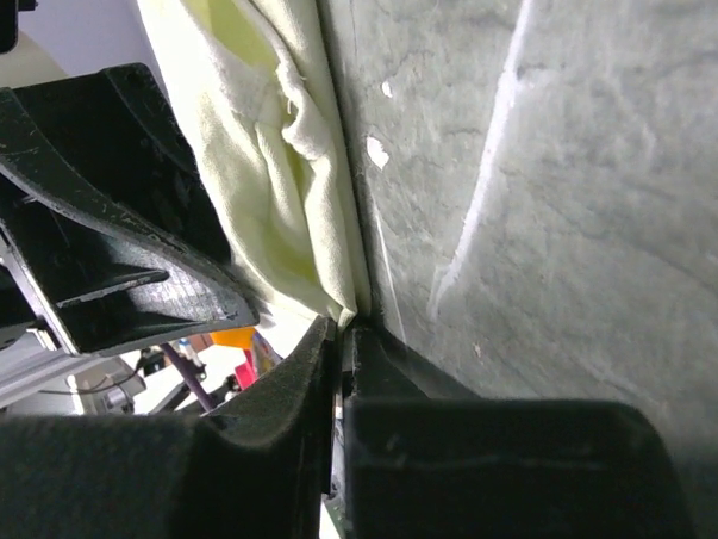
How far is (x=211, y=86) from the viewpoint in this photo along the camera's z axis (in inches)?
4.39

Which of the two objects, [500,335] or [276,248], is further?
[276,248]

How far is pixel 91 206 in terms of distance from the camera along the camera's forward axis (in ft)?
0.574

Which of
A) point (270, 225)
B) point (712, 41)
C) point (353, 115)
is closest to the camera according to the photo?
point (712, 41)

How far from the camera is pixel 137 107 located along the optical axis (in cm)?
21.1

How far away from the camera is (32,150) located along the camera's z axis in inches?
6.92

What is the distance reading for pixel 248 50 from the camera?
10.4 cm

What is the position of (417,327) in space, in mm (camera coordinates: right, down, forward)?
(12, 12, 109)

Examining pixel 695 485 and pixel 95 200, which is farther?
pixel 95 200

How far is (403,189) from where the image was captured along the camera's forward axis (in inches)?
3.42

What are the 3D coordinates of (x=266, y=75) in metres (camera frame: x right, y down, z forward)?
(-0.019, -0.039, 0.105)

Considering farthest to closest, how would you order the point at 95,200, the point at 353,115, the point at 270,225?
the point at 95,200, the point at 270,225, the point at 353,115

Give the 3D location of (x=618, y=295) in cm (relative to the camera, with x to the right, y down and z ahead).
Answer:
(2.5, 0.2, 4.9)

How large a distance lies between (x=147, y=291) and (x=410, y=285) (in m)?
0.127

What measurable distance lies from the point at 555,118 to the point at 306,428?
0.050m

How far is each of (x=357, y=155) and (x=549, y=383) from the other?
0.184 ft

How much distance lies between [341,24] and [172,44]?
0.173 ft

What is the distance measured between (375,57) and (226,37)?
4.3 cm

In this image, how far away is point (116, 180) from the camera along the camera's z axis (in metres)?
0.202

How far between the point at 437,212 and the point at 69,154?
16.9 cm

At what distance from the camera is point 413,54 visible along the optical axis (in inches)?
2.59

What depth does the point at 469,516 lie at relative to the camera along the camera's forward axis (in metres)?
0.030

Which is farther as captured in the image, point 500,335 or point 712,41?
point 500,335
